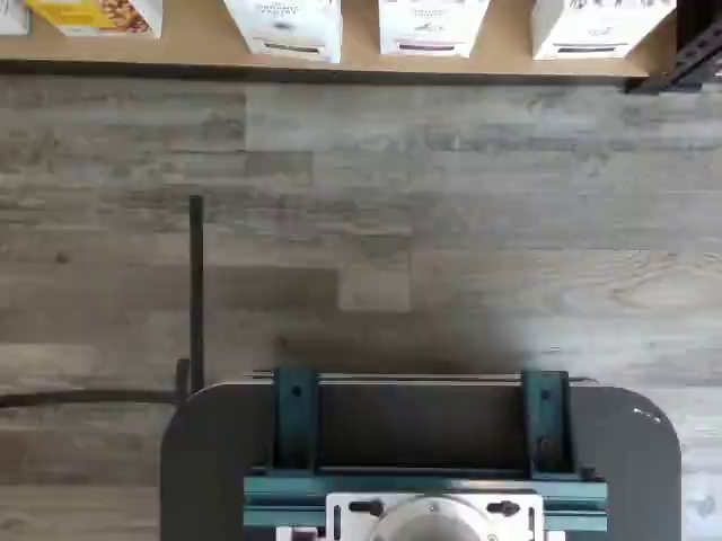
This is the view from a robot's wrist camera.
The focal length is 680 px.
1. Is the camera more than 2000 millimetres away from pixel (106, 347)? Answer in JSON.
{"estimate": false}
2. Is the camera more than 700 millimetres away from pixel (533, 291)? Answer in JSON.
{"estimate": true}
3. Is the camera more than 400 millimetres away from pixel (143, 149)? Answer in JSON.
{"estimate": true}
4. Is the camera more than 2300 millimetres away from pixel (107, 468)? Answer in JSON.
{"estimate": false}
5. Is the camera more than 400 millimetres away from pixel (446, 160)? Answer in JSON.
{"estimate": true}
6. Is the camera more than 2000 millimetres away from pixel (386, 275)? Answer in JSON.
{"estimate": false}
